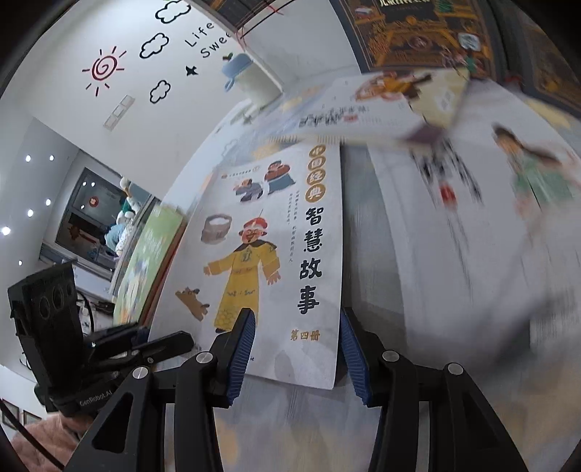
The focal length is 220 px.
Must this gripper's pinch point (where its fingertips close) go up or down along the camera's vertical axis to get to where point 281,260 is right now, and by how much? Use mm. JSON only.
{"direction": "up", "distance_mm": 34}

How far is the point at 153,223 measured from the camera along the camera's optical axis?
30.8 centimetres

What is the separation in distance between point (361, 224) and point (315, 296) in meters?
0.056

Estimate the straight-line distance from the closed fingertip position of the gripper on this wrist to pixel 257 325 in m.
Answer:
0.034

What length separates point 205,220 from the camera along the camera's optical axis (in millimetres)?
243

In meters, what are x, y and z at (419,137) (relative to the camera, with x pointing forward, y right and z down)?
(0.129, 0.094, -0.089)

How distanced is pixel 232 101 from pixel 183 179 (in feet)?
3.935

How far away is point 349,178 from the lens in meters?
0.163

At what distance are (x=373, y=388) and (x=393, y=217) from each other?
0.323 ft

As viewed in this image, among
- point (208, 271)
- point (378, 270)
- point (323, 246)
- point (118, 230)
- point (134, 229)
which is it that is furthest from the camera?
point (118, 230)

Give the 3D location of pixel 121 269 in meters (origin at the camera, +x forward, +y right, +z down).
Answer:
(1.476, -1.440, 0.104)

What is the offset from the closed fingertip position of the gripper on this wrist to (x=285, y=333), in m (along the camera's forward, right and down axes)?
(0.005, -0.006, 0.012)

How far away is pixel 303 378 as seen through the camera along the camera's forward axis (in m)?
0.116

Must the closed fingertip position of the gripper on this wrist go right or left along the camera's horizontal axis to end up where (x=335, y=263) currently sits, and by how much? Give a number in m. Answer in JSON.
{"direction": "right", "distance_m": 0.025}

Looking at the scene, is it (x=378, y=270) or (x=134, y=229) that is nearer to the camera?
(x=378, y=270)

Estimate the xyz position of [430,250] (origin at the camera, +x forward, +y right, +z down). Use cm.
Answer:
(10.2, 7.3, -0.3)

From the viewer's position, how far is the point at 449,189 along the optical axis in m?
0.107

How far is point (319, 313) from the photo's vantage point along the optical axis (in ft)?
0.419

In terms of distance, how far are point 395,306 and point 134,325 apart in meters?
0.258

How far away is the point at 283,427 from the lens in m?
0.110

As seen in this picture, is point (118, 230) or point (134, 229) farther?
point (118, 230)

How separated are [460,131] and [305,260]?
0.156 m

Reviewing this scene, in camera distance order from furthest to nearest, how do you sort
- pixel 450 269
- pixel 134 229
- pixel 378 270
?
pixel 134 229
pixel 378 270
pixel 450 269

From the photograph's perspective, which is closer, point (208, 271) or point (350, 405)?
point (350, 405)

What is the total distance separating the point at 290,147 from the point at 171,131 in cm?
143.4

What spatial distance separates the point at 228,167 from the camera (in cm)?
30.2

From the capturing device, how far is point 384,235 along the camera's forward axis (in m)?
0.127
